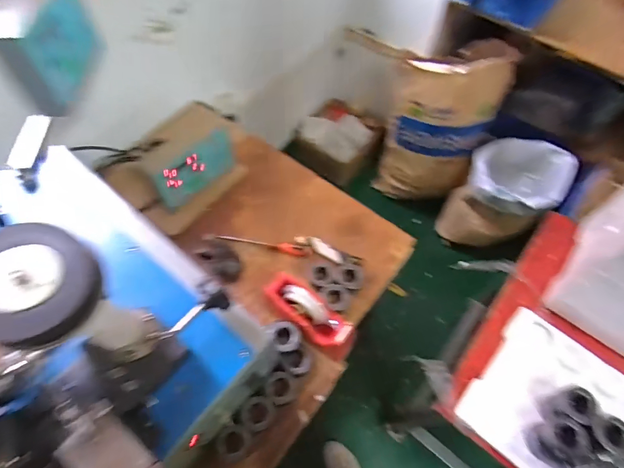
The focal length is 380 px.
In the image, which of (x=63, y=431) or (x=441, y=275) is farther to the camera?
(x=441, y=275)

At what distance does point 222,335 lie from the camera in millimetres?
610

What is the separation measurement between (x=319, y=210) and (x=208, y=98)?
0.52 metres

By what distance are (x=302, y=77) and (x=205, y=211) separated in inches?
34.27

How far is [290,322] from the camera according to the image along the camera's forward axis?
75.2 centimetres

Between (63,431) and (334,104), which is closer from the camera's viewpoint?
(63,431)

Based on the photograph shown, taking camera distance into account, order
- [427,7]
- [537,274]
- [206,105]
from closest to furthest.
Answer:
[537,274], [206,105], [427,7]

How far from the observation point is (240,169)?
0.98 m

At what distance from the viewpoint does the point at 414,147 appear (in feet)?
5.05

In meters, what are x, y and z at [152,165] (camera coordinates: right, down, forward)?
(-0.374, -0.159, 0.886)

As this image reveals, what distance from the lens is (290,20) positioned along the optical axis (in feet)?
4.64

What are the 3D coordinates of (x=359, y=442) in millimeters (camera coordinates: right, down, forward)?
(159, 707, 1273)

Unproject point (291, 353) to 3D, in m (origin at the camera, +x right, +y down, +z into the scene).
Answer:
(-0.041, 0.242, 0.758)

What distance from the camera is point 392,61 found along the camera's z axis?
1.39m

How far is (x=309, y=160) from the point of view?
1.73 m

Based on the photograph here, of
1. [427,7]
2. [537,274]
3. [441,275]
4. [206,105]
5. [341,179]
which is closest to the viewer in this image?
[537,274]

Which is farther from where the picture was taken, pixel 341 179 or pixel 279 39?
pixel 341 179

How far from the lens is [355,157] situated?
171.1cm

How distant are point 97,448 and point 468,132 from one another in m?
1.44

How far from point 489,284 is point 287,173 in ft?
2.93

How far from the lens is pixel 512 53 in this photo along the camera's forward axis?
1.27m

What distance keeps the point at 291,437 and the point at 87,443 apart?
386 millimetres

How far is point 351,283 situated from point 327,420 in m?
0.72
